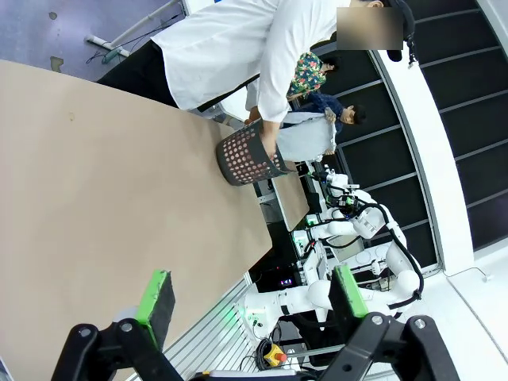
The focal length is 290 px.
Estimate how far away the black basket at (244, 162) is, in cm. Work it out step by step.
True size ≈ 20.1 cm
Edge pixels: (236, 131), (260, 180)
Size in the image = sqrt((260 - 236)^2 + (180 - 131)^2) = 55 px
Distance from the camera = focal length * true size / size in the image = 290 * 20.1 / 55 = 106.0 cm
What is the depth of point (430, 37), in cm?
366.7
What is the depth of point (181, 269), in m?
0.66
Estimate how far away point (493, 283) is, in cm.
296.0
